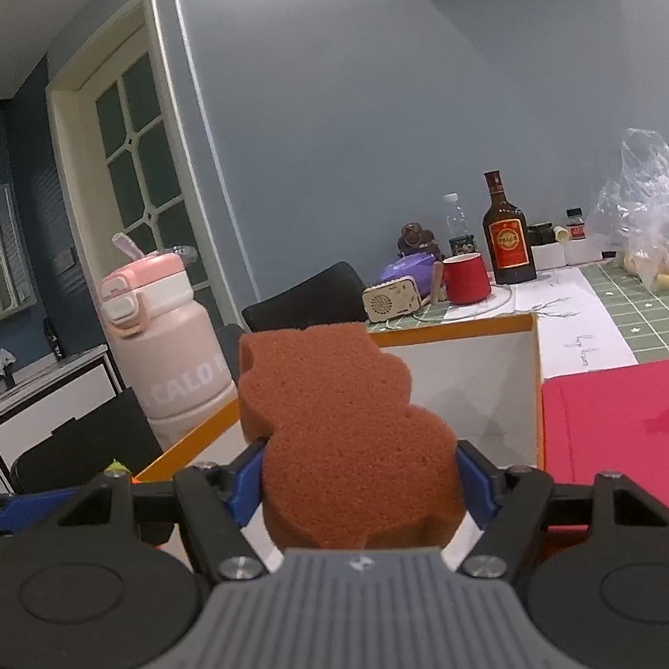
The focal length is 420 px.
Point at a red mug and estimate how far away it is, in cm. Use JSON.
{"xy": [464, 274], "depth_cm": 77.7}
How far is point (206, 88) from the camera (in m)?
1.08
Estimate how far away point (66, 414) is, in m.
1.40
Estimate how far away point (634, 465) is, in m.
0.12
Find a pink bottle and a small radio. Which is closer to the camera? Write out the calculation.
Pink bottle: pixel (165, 344), depth ~ 26.4 cm
Small radio: pixel (390, 299), depth ~ 83.8 cm
Compare the depths: 26.4 < 83.8
Closer: pink bottle
